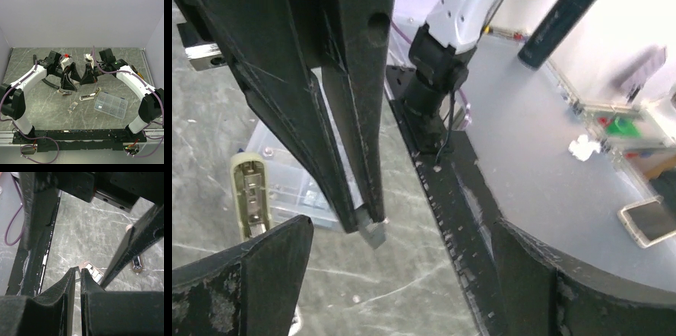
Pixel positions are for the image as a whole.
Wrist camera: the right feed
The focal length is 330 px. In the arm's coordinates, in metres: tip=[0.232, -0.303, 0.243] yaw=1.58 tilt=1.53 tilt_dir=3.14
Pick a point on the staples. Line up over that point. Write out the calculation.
Staples: pixel (371, 231)
Where the gripper would land: (327, 331)
Offset right in the image ≈ -0.011 m, ignoring height (the point only appears right of the landing spot because of the viewpoint)
Offset up in the image ≈ -0.004 m
Image right, in the arm's axes = (cos(yaw), sin(yaw)) = (cos(1.58), sin(1.58)) = (-0.009, 1.000)
Image up, in the arm's axes = (-sin(yaw), cos(yaw)) = (-1.000, -0.009)
Move = offset right × image right + offset up × image up = -0.011 × (-0.009, 1.000) + (-0.004) × (-1.000, -0.009) = (0.004, -0.011) m
Target = tip + move = (0.232, -0.303) + (0.004, -0.011) = (0.236, -0.314) m
Distance to move = √(0.004² + (-0.011)²) = 0.012 m
Lined up before moving (within 0.02 m)? 0.012 < 0.02, so yes
